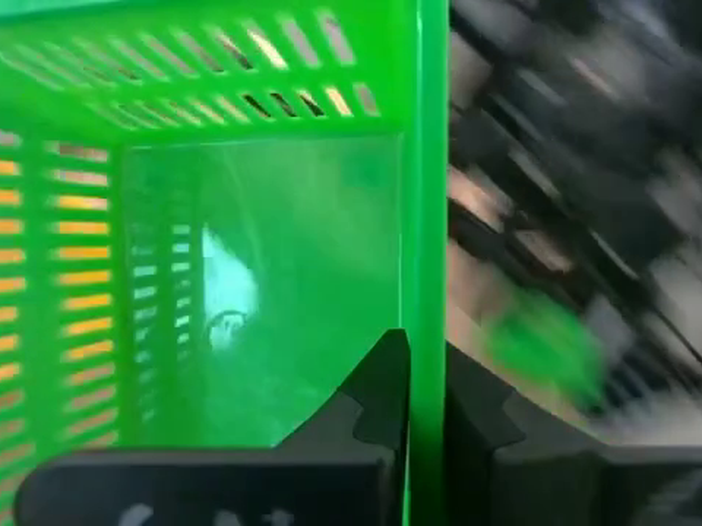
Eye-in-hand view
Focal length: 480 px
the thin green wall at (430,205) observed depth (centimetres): 7.7
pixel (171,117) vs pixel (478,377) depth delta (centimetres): 10.7
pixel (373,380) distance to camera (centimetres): 7.7
